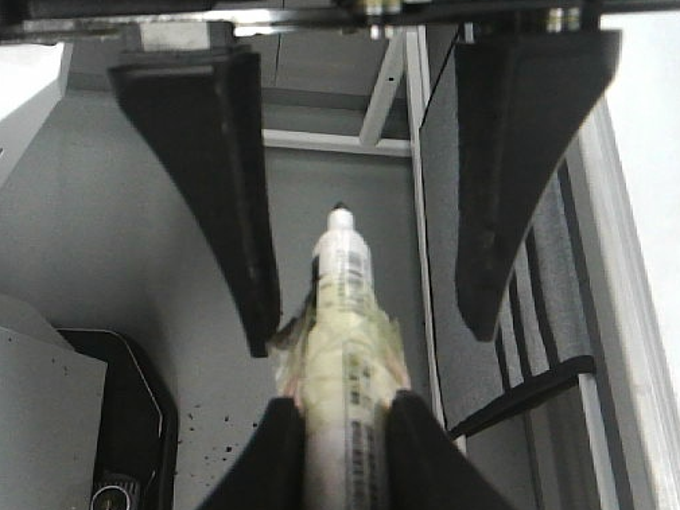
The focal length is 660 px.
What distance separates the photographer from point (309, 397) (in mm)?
114

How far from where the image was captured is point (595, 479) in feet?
1.391

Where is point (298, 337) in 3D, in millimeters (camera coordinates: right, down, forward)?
(-9, 17, 135)

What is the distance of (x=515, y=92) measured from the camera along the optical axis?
0.407ft

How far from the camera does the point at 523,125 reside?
0.420 feet

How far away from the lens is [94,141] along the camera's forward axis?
1244 millimetres

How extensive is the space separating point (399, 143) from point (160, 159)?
3.734 feet

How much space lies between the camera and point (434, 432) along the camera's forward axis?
97 millimetres

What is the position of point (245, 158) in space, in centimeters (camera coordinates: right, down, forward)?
(-1.8, -1.9, 13.0)

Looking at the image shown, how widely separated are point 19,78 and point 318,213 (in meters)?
0.812

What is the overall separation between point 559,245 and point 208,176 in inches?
15.11

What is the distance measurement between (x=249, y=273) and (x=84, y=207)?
1134mm

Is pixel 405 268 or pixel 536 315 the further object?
pixel 405 268

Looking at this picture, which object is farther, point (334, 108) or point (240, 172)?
point (334, 108)

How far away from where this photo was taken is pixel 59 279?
1120 mm

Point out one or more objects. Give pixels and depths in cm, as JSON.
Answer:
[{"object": "tape-wrapped marker", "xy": [345, 280], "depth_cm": 14.1}]

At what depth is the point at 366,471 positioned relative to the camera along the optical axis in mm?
98

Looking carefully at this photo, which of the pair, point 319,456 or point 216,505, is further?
point 319,456
